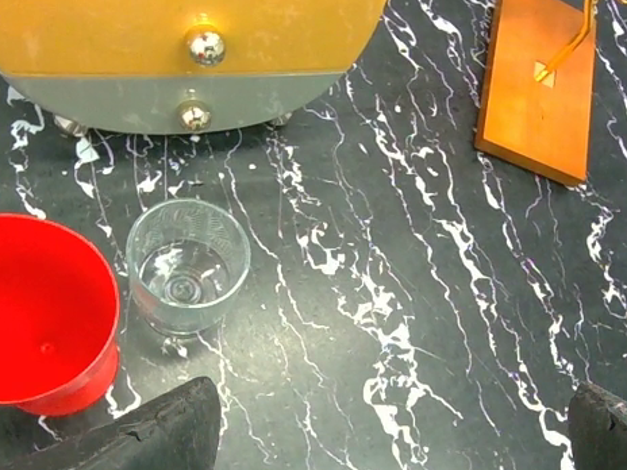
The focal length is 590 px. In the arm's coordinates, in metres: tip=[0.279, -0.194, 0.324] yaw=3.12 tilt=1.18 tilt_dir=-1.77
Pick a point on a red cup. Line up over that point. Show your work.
Red cup: pixel (4, 289)
Going straight down, the gripper lands at: (229, 448)
Gap right in the picture: about -0.132 m
Gap up in the picture: about 0.071 m
Picture right, in the arm's axes = (cos(yaw), sin(yaw)) = (cos(3.12), sin(3.12)) = (-1.000, 0.022)
Picture up, in the arm's axes = (-sin(yaw), cos(yaw)) = (-0.022, -1.000)
Move = gap right * picture right + gap up * picture up = -0.132 * (-1.000, 0.022) + 0.071 * (-0.022, -1.000) = (0.130, -0.074) m
Target = tip + move = (0.279, -0.194) + (0.130, -0.074) = (0.409, -0.268) m
Length of the move = sqrt(0.130^2 + (-0.074)^2) = 0.150 m
Lined up before moving (within 0.02 m)? 0.150 >= 0.02, so no
